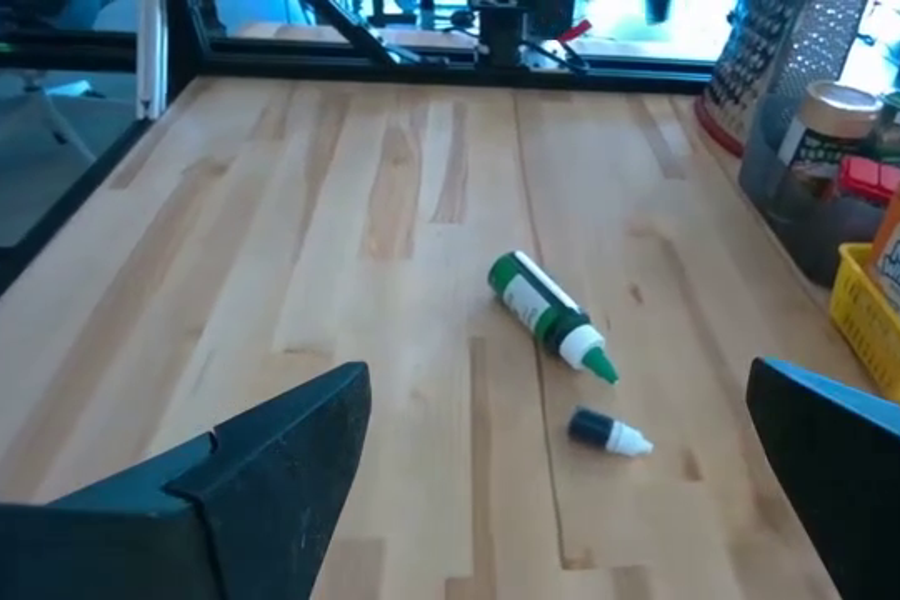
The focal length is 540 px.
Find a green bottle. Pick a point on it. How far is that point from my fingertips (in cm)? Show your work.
Where the fingertips would meet: pixel (573, 389), depth ≈ 10.9 cm
Green bottle: pixel (555, 319), depth ≈ 34.6 cm
Forward = object depth − fingertip depth = 34.6 − 10.9 = 23.7 cm
Right of the fingertips ≈ 1.2 cm
Down from the fingertips ≈ -0.4 cm
Distance = √(forward² + right² + down²) = √(23.7² + 1.2² + (-0.4)²) = 23.7 cm
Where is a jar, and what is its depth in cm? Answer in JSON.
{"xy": [894, 142], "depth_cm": 45.2}
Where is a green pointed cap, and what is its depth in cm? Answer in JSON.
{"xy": [597, 364], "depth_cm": 33.6}
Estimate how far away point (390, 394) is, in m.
0.332
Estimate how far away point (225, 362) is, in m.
0.338
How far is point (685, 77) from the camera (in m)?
0.696
